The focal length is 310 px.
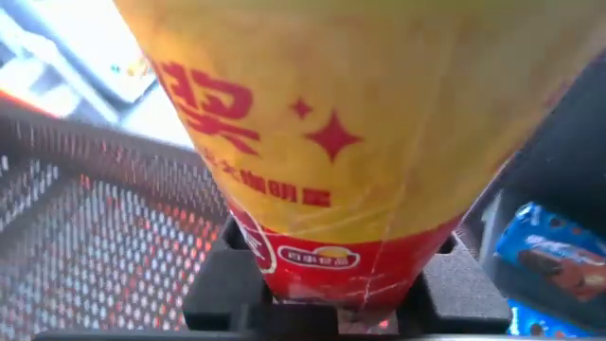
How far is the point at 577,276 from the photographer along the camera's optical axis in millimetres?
377

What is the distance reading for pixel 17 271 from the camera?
0.298 m

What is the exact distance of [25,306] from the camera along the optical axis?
11.04 inches

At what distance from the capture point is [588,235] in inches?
15.54

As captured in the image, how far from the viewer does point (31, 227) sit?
32.1 centimetres

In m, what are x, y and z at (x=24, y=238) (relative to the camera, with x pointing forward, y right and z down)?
(0.315, -0.286, 0.063)

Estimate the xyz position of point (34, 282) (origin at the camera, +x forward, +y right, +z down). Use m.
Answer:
(0.292, -0.255, 0.100)

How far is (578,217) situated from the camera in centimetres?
40.1

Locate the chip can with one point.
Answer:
[330, 170]

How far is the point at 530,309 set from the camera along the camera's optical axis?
1.333 feet

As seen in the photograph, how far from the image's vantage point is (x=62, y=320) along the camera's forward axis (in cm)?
27.0
